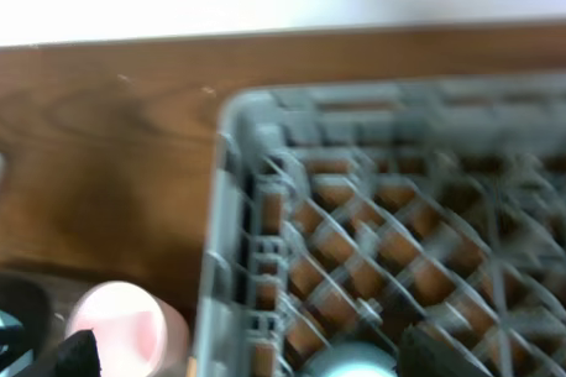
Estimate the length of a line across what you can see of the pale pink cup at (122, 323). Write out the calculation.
Real size ~ 7.9 cm
Opposite edges: (99, 285), (154, 373)
Size in pixels = sqrt((154 - 99)**2 + (373 - 285)**2) = 104 px
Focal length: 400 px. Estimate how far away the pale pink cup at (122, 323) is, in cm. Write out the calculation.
Distance = focal length * real size / size in pixels = 400 * 7.9 / 104 = 30.4 cm
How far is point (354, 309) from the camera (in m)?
0.339
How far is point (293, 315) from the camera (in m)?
0.344
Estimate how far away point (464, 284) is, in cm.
31.7
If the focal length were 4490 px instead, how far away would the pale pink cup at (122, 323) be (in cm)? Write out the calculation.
Distance = focal length * real size / size in pixels = 4490 * 7.9 / 104 = 341.1 cm
